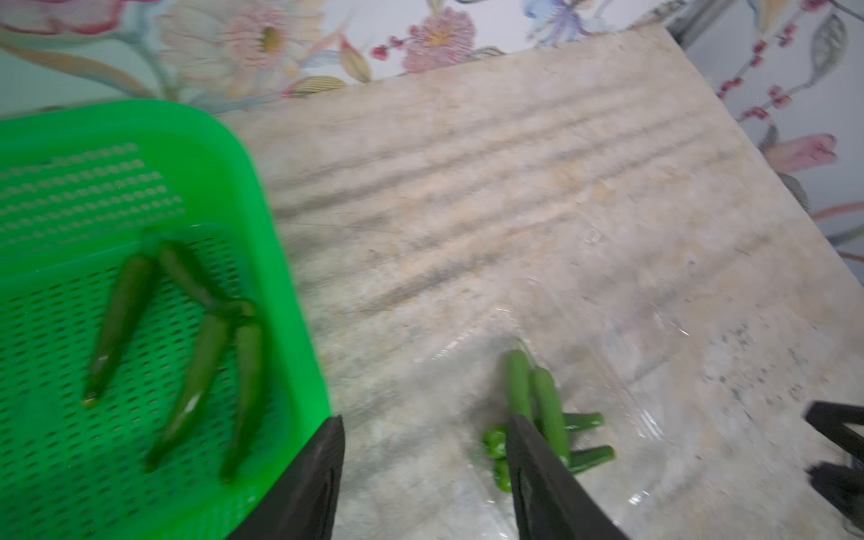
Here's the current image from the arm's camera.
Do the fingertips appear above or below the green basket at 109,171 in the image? The fingertips appear below the green basket at 109,171 in the image.
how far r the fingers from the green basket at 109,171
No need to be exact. The fingertips are 0.26 metres from the green basket at 109,171.
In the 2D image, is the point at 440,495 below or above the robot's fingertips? The point at 440,495 appears below the robot's fingertips in the 2D image.
